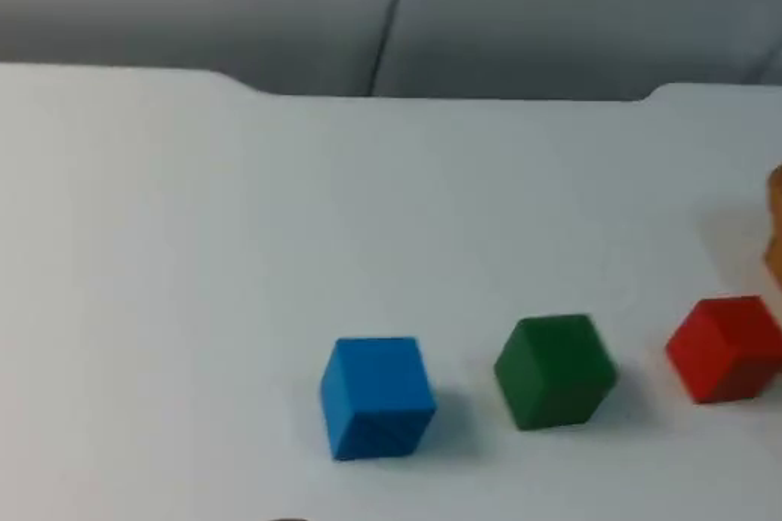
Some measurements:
Query: Suppose the blue cube at 376,394 leans over sideways onto the green cube at 554,367. Which side of the blue cube at 376,394 should be propped, left or right, camera's view?
Result: Right
Query: To get the green cube at 554,367 sliding away from the red cube at 728,349, which side of it do I hit, left or right, camera view?
Result: Right
Query: Suppose a robot must pull the red cube at 728,349, not push it, so it lines up with the image centre. Which side of the red cube at 728,349 should the gripper hold, left or right?
Result: Left
